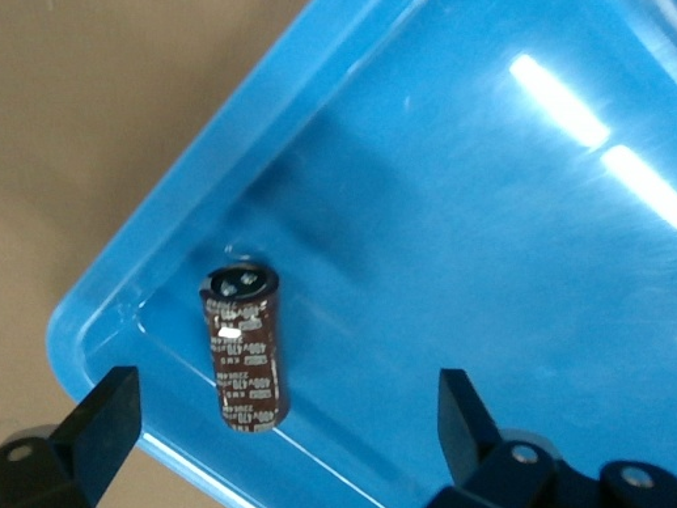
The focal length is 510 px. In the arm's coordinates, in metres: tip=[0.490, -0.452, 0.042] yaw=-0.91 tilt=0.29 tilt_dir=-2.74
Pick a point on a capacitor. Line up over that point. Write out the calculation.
Capacitor: pixel (244, 342)
Going straight down, the gripper lands at: (304, 315)
Gap right in the image: about -0.021 m
Gap up in the image: about 0.000 m
Image right, in the arm's axes = (cos(yaw), sin(yaw)) = (cos(-0.91), sin(-0.91)) = (0.614, -0.790)
Image up, in the arm's axes = (-sin(yaw), cos(yaw)) = (0.790, 0.614)
Move = gap right * image right + gap up * image up = -0.021 * (0.614, -0.790) + 0.000 * (0.790, 0.614) = (-0.013, 0.017) m
New position = tip + move = (0.490, -0.452) + (-0.013, 0.017) = (0.477, -0.435) m
Length of the move = sqrt((-0.013)^2 + 0.017^2) = 0.021 m
Lined up to begin with (within 0.02 m)? 0.021 >= 0.02, so no
